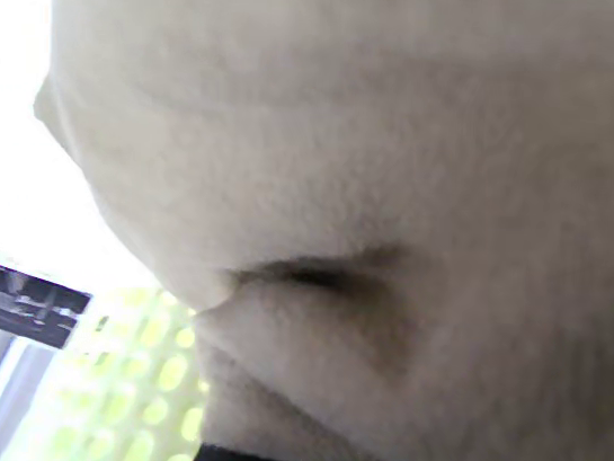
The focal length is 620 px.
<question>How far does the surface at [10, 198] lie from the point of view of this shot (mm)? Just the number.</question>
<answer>385</answer>
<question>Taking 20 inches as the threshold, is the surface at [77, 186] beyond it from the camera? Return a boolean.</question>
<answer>false</answer>
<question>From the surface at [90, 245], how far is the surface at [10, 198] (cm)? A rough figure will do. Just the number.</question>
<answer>5</answer>
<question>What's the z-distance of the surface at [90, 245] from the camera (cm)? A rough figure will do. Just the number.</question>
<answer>41</answer>
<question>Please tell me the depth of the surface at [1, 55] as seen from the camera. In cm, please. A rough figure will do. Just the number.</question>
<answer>25</answer>
